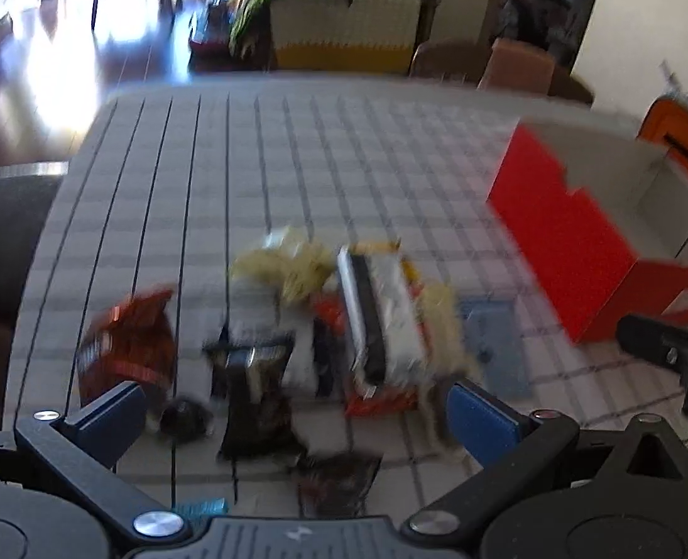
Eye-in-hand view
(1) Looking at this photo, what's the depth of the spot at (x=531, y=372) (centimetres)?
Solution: 36.5
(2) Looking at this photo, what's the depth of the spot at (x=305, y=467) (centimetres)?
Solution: 27.0
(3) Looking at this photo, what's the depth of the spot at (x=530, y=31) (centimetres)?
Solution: 302.3
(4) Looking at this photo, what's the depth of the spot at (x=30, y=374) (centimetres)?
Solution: 28.3
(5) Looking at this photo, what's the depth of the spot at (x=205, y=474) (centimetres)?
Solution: 26.7
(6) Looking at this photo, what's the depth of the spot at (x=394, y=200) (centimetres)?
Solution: 48.8
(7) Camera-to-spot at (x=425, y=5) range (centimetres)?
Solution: 195.6
